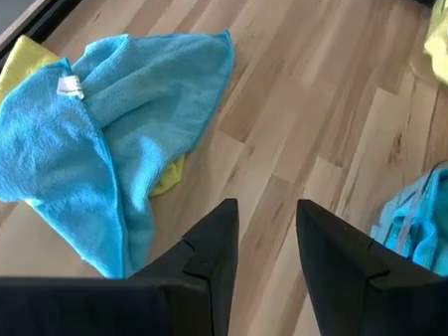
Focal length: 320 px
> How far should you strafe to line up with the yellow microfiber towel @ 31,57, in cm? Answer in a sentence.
Lining my fingers up with the yellow microfiber towel @ 31,57 takes a sideways move of 24.0 cm left.
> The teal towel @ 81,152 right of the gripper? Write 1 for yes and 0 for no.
0
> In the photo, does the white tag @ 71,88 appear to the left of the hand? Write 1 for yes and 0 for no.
1
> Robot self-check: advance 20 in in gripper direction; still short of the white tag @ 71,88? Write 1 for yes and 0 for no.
0
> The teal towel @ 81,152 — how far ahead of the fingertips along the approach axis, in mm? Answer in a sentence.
The approach depth from the fingertips to the teal towel @ 81,152 is about 196 mm.
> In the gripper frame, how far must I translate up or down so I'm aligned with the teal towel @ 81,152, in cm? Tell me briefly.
You'd move 4.4 cm down.
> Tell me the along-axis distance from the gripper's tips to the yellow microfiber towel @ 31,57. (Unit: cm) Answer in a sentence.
The forward distance from the fingertips along the gripper's pointing direction to the yellow microfiber towel @ 31,57 is 26.5 cm.
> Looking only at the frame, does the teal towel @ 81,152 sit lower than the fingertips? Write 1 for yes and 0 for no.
0.
